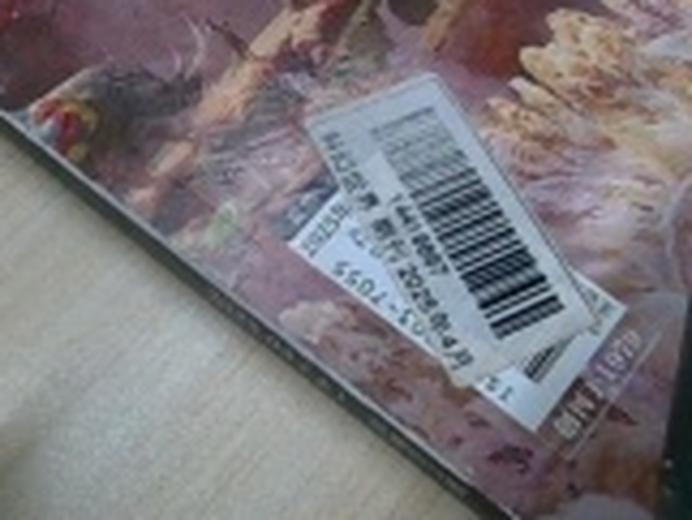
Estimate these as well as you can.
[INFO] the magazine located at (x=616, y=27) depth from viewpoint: 13.5cm
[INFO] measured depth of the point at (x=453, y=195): 12.0cm
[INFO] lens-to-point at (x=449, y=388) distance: 11.0cm
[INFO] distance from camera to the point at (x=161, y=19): 12.7cm
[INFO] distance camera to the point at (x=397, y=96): 12.5cm
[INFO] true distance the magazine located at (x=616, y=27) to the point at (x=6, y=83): 8.4cm
